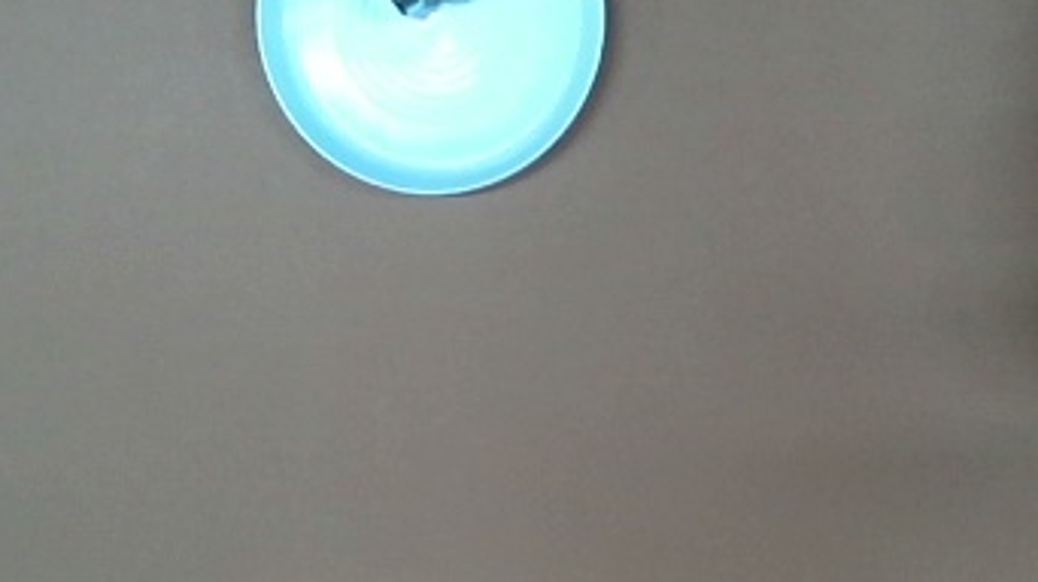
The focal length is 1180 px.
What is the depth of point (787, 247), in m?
0.65
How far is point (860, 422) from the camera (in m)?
0.66
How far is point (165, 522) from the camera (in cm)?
67.3
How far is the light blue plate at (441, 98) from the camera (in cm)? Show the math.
Physical size ≈ 18.3 cm
Edge pixels: (256, 16), (602, 16)
Size in the image = 602 − 256 = 346 px
Distance from the camera = focal length × physical size ÷ size in the image = 1180 × 18.3 ÷ 346 = 62.4 cm
